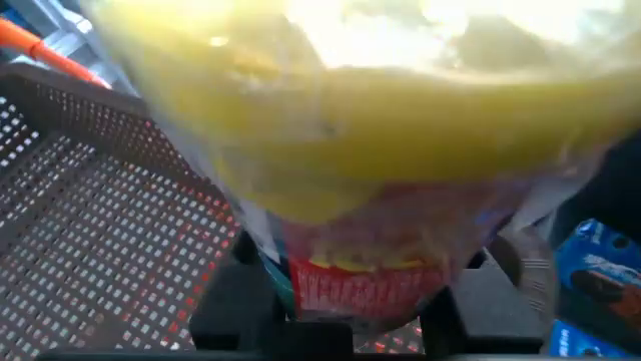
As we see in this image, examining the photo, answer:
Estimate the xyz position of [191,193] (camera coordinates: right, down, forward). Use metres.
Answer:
(-0.136, 0.009, 0.346)

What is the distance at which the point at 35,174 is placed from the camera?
37.2cm

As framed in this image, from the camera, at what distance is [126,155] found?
1.200 ft

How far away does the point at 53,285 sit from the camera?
0.312 m

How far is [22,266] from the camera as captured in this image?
0.325m

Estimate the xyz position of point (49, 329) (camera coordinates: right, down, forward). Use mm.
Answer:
(-244, 130, 291)

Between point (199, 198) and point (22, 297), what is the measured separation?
0.187 metres

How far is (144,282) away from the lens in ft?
0.991

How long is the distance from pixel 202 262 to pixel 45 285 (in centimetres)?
15.8

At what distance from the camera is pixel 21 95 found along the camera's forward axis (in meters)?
0.372

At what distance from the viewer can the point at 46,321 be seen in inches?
11.64

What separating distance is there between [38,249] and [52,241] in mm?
15

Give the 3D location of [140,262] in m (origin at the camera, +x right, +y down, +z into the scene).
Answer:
(-0.172, 0.074, 0.312)

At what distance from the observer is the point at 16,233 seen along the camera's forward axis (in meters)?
0.342

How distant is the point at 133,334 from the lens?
28.1cm
